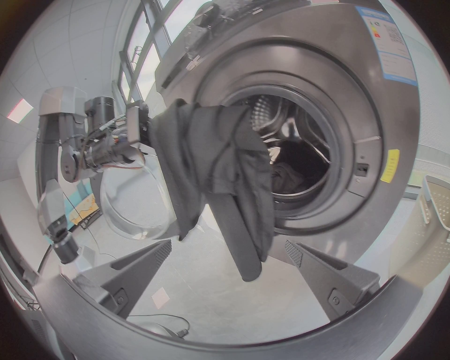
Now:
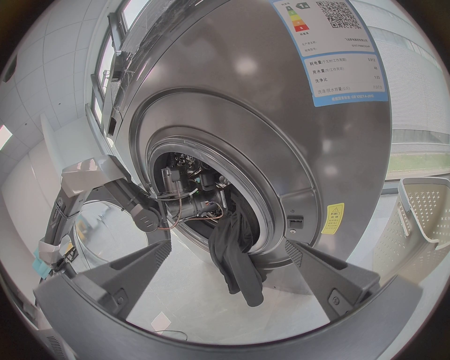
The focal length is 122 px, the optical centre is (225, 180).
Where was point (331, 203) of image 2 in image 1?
[391, 148]
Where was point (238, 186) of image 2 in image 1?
[324, 129]
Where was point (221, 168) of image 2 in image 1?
[313, 111]
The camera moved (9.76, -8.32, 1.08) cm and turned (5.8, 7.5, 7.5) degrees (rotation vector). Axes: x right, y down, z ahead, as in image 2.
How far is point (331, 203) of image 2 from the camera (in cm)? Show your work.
In image 1: (391, 148)
Lens distortion: too large to triangulate
Depth ~ 9.9 cm
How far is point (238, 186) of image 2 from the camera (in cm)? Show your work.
In image 1: (324, 129)
Lens distortion: too large to triangulate
Depth ~ 15.4 cm
